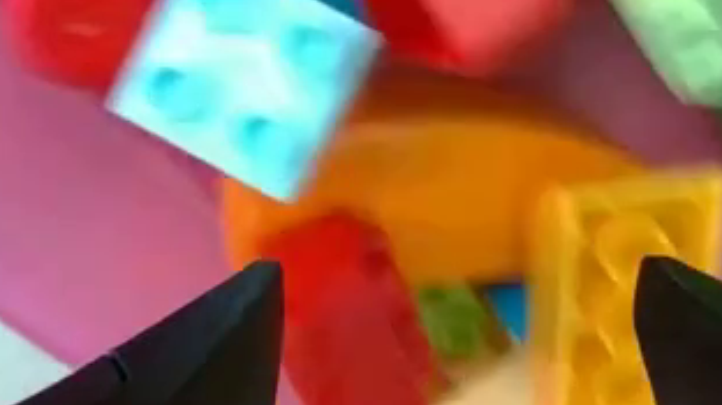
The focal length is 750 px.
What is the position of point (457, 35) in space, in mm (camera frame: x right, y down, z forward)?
(14, -24, 104)

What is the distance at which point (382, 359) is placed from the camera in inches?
5.16

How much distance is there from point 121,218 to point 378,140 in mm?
73

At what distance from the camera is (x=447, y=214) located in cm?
15.4

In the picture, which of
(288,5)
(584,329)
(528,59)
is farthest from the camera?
(528,59)

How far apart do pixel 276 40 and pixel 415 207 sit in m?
0.05

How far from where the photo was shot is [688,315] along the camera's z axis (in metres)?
0.09

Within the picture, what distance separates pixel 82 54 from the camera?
12.5 centimetres

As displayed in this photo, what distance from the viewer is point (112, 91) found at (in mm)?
128

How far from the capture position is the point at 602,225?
0.453 ft

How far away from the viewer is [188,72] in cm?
12.0

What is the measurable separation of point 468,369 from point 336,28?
93 mm

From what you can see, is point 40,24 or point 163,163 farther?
point 163,163

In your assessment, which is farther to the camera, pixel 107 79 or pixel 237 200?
pixel 237 200

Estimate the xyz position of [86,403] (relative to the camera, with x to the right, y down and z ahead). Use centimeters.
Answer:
(-2.4, 1.7, 6.7)

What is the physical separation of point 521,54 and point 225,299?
0.357ft

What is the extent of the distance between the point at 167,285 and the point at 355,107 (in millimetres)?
76

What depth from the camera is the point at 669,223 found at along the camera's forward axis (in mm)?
141

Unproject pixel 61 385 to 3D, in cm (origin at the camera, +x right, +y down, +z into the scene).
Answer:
(-2.7, 1.7, 7.1)

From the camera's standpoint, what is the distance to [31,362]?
19.7 cm

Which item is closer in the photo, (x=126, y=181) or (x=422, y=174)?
(x=422, y=174)

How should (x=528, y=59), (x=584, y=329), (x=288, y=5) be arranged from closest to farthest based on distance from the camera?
(x=288, y=5)
(x=584, y=329)
(x=528, y=59)

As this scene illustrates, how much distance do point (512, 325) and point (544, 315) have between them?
25 millimetres
